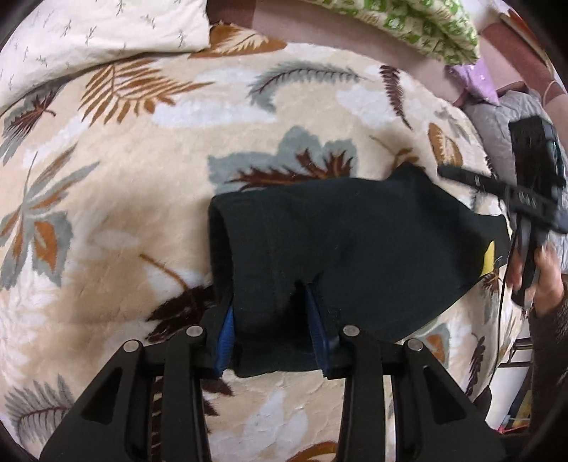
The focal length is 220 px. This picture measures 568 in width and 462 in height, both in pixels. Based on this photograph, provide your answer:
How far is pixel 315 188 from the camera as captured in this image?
0.152 meters

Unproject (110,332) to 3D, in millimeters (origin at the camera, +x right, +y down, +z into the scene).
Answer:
(-108, 66, 105)

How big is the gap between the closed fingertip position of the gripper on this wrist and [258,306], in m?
0.023

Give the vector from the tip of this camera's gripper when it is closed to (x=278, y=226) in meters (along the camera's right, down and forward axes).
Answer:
(0.003, -0.038, -0.006)

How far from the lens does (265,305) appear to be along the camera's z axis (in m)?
0.110

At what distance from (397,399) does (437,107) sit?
1.943 feet

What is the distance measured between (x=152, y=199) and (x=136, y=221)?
20 millimetres

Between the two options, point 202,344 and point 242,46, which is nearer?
point 202,344

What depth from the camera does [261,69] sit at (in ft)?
0.734

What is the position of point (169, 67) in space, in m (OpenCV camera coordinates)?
(-0.127, -0.203, 0.188)

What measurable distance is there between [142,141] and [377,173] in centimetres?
23.5

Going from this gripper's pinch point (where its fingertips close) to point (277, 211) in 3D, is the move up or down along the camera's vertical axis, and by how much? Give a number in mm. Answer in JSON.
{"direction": "up", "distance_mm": 47}

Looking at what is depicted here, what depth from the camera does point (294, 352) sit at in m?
0.122

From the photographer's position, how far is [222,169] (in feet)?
0.545

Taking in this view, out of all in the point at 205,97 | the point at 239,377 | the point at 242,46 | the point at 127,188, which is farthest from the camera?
the point at 242,46

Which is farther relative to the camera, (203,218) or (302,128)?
(302,128)

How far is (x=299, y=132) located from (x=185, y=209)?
0.132 m

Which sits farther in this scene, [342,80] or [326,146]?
[342,80]

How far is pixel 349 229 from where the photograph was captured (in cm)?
14.6

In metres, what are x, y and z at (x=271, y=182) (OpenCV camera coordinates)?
(-0.001, -0.041, 0.175)

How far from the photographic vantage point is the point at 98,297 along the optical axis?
4.30 inches

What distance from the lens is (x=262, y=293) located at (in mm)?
111

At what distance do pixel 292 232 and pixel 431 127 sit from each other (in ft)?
1.284

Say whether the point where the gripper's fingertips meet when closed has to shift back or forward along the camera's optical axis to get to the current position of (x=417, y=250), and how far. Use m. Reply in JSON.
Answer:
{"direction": "forward", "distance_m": 0.024}

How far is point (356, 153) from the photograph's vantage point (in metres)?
0.212

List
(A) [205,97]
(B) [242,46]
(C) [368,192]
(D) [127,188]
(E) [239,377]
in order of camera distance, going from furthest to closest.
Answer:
1. (B) [242,46]
2. (A) [205,97]
3. (C) [368,192]
4. (D) [127,188]
5. (E) [239,377]

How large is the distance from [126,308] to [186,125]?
0.518 feet
